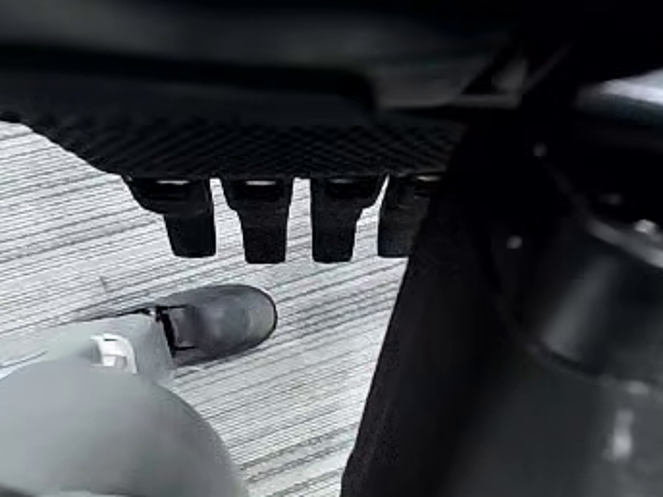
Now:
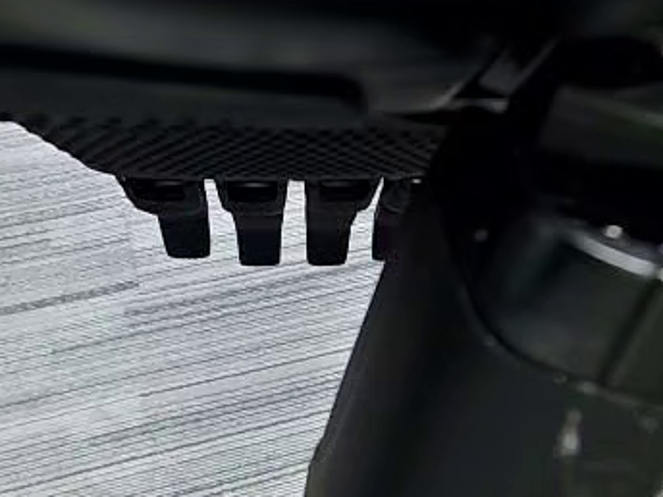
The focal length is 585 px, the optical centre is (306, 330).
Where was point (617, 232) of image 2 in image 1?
on the gripper
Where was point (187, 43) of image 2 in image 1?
on the gripper
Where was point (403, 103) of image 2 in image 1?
on the gripper
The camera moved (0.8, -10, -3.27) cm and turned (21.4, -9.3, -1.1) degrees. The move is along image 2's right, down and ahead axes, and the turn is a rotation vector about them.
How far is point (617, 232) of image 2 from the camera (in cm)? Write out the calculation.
In image 1: it moves with the camera, so can't triangulate
Depth ≈ 4.7 cm
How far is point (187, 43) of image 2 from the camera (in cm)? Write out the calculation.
In image 1: it moves with the camera, so can't triangulate
Depth ≈ 5.0 cm
